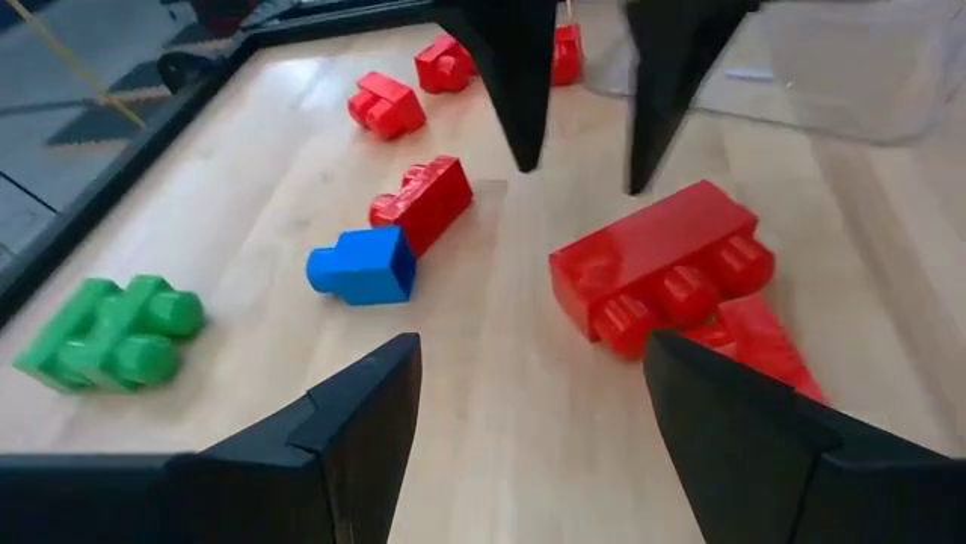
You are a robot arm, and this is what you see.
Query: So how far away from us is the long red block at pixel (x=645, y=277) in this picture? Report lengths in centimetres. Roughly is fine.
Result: 22 cm
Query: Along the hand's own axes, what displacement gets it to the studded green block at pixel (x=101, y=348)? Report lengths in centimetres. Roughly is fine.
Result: left 22 cm / down 7 cm / forward 14 cm
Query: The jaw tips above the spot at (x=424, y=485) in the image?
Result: yep
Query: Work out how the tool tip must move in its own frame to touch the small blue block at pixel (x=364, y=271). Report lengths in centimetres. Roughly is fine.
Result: left 8 cm / down 3 cm / forward 15 cm
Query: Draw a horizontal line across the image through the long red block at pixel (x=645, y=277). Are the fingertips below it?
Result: yep
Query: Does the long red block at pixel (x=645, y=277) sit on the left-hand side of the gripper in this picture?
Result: nope
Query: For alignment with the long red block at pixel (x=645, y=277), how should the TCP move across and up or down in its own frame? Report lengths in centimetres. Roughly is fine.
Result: right 6 cm / down 2 cm
